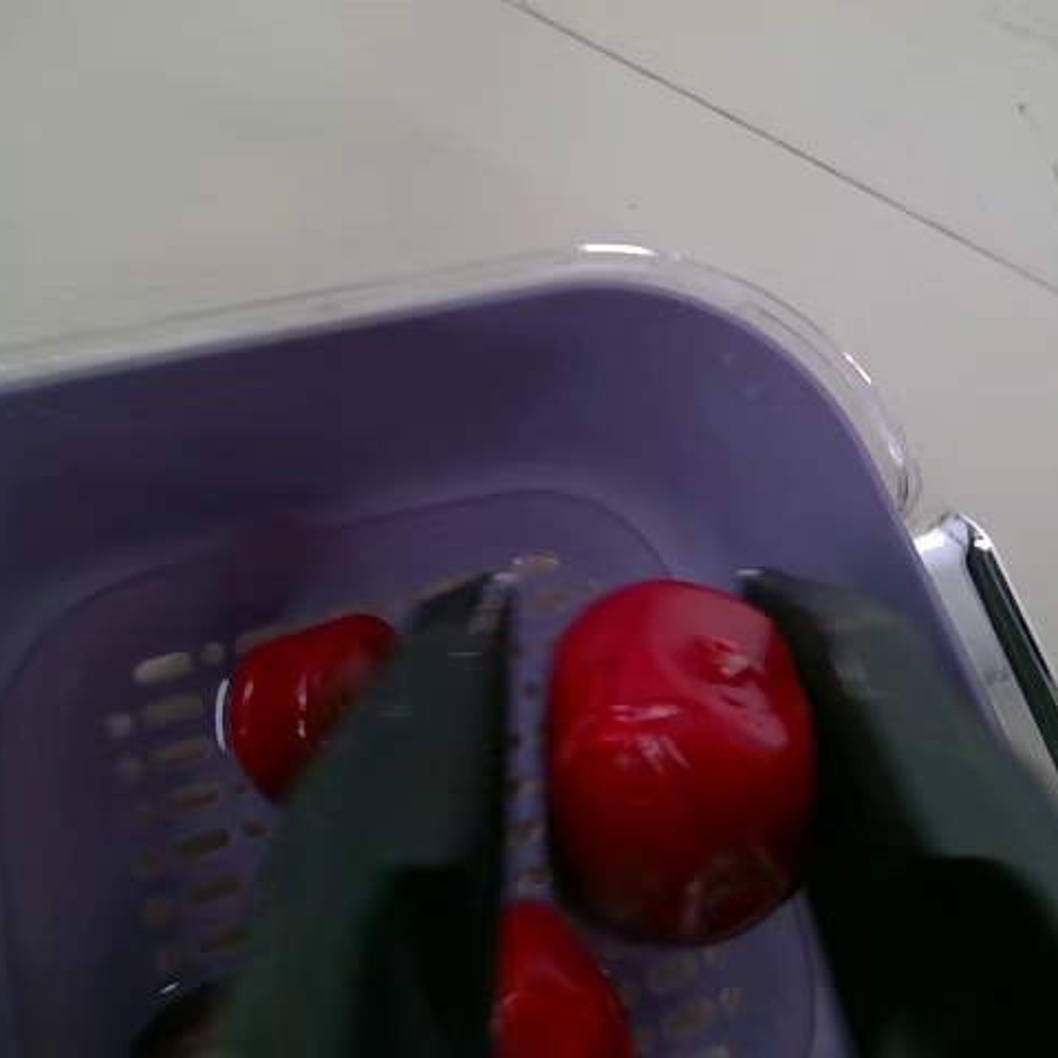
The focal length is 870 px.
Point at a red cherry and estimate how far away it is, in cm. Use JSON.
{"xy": [682, 765], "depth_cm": 6.7}
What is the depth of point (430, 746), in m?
0.064
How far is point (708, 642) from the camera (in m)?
0.076
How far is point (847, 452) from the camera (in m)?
0.124
